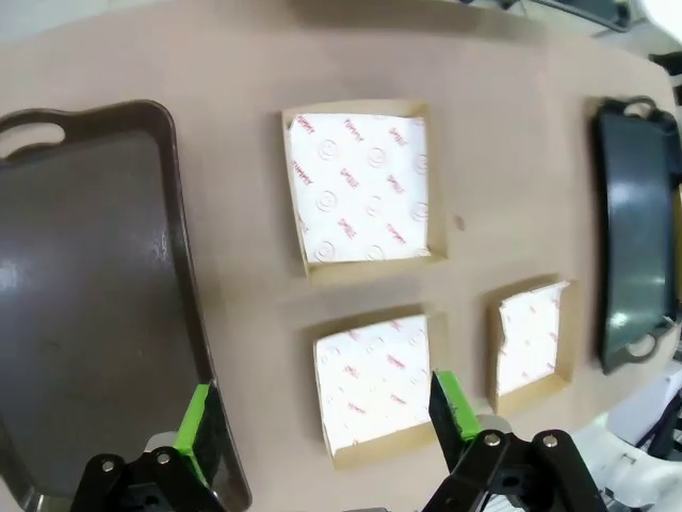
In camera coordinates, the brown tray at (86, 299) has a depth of 28.2 centimetres.
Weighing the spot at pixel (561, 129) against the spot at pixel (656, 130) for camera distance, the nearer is the spot at pixel (561, 129).
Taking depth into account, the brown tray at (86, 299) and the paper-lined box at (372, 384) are 27.8 centimetres apart.
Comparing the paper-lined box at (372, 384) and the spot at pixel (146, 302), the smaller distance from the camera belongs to the spot at pixel (146, 302).
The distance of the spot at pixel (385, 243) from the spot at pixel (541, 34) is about 34.5 centimetres.
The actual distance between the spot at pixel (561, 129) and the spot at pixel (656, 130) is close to 29.5 centimetres.
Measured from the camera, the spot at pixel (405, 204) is 34.8 centimetres away.
